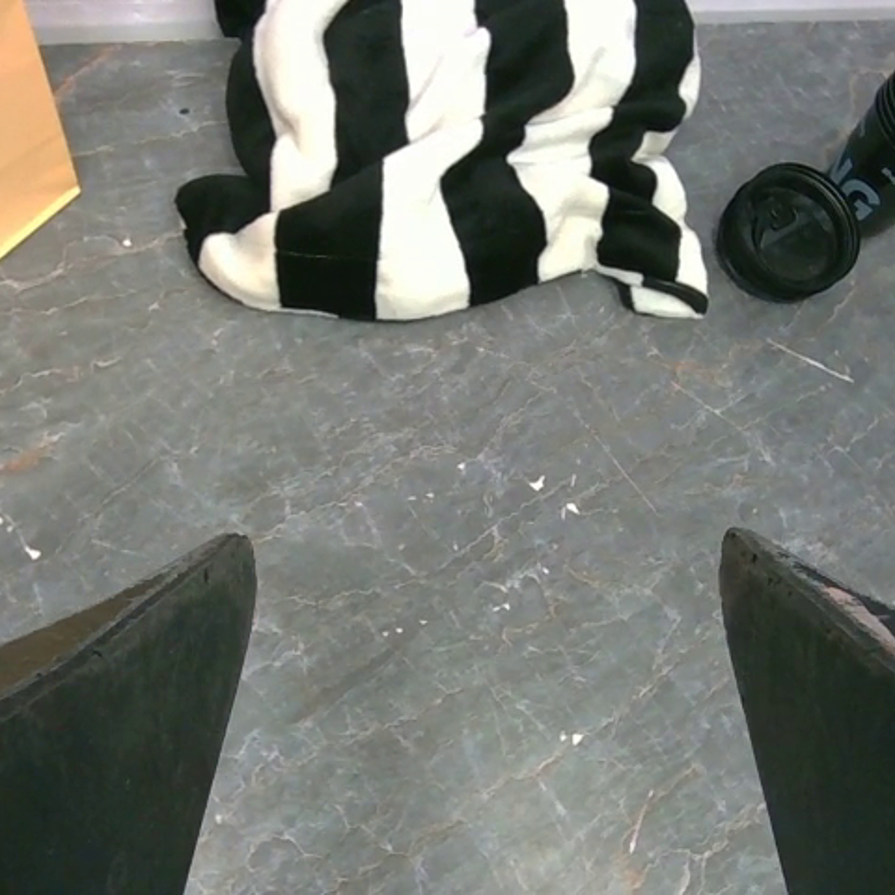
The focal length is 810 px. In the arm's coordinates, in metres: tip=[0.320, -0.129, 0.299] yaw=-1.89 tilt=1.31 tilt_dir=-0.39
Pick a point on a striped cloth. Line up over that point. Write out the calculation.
Striped cloth: at (455, 125)
Going straight down, the gripper lands at: (350, 715)
Gap right in the picture ≈ 0.036 m
Gap up in the picture ≈ 0.326 m
Picture right, in the arm's axes = (cos(yaw), sin(yaw)) = (cos(-1.89), sin(-1.89)) = (-0.314, -0.949)
Picture up, in the arm's axes = (-sin(yaw), cos(yaw)) = (0.949, -0.314)
Move = gap right × picture right + gap up × picture up = 0.036 × (-0.314, -0.949) + 0.326 × (0.949, -0.314) = (0.298, -0.137) m
Target = tip + move = (0.320, -0.129) + (0.298, -0.137) = (0.618, -0.266) m
Distance to move = √(0.298² + (-0.137)²) = 0.328 m
Lined up already (within 0.02 m)? 0.328 ≥ 0.02, so no
